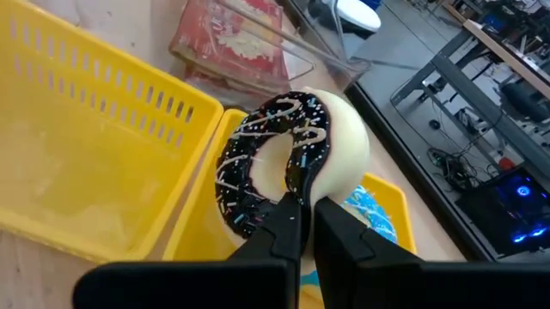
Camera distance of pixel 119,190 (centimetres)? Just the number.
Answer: 17.5
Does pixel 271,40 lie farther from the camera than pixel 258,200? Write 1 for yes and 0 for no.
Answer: 1
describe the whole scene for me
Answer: A black gripper is over a light wooden table, holding a doughnut with dark icing above a yellow plastic basket that has something blue-iced in it. Another yellow basket sits to the left, and a clear container with something red is at the top. Past the table edge there's a grey floor with cables, a desk frame and a computer with blue lights.
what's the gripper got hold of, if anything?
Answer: A doughnut with dark icing, light drizzle and sprinkles.
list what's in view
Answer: Two yellow baskets, a dark-iced doughnut, a blue-iced one, a clear container with something red, a black gripper, a table, cables, a desk frame and a computer with blue lights.
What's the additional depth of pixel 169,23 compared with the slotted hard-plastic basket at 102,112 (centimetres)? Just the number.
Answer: 6.4
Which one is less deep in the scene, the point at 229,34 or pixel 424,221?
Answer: point at 229,34
